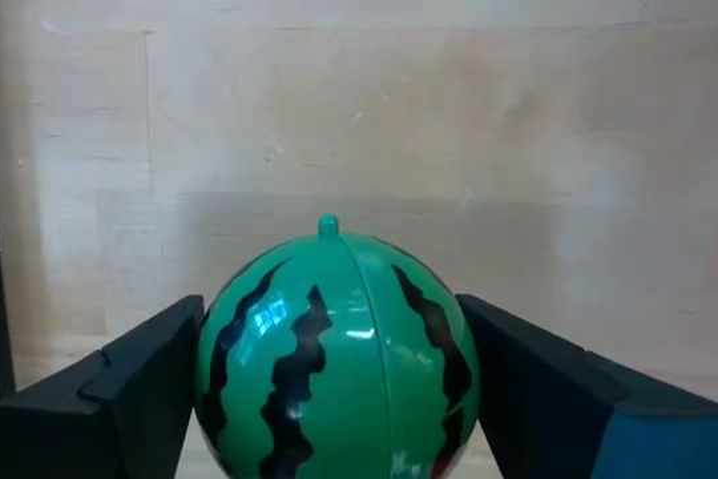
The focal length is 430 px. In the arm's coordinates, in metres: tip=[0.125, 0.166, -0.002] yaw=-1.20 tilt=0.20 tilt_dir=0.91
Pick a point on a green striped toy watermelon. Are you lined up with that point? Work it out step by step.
Green striped toy watermelon: pixel (333, 353)
Spot straight below the gripper: (338, 319)
Error right in the image ≈ 0.000 m
Error up in the image ≈ 0.008 m, after correcting for the viewing angle (in raw pixels, the point is below the landing spot)
Image right, in the arm's axes = (cos(yaw), sin(yaw)) = (cos(-1.20), sin(-1.20)) = (0.362, -0.932)
Image up, in the arm's axes = (-sin(yaw), cos(yaw)) = (0.932, 0.362)
Move = error right × image right + error up × image up = 0.000 × (0.362, -0.932) + 0.008 × (0.932, 0.362) = (0.007, 0.003) m
Target = tip + move = (0.125, 0.166) + (0.007, 0.003) = (0.132, 0.169) m
Length of the move = √(0.007² + 0.003²) = 0.008 m
Lined up (within 0.02 m)? 0.008 < 0.02, so yes
